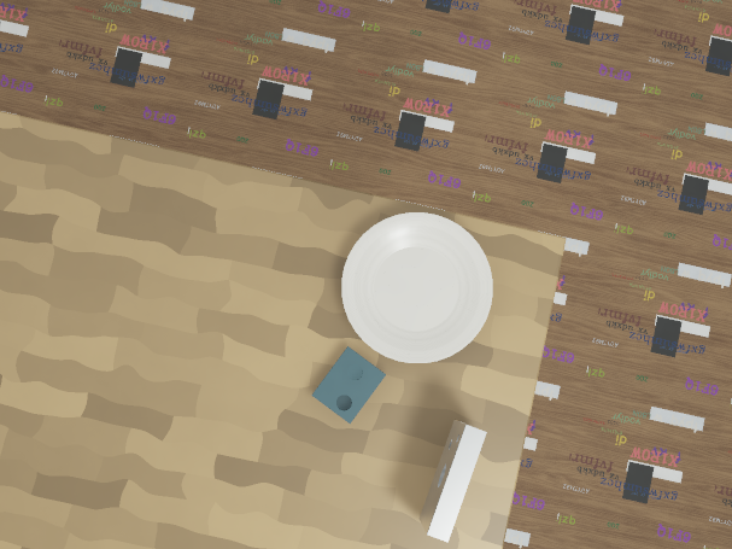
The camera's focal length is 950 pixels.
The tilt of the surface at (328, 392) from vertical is 90°.
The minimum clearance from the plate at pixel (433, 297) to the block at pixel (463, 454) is 7.2 centimetres.
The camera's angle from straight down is 6°.
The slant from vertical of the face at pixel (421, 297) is 90°.
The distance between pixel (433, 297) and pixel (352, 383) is 13.9 centimetres.
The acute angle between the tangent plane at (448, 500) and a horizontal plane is 1°.
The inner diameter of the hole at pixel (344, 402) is 1.8 centimetres.
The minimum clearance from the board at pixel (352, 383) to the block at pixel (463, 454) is 9.6 centimetres.
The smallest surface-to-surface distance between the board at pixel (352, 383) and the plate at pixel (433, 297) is 1.5 centimetres.
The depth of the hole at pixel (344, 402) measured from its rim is 0.8 centimetres.
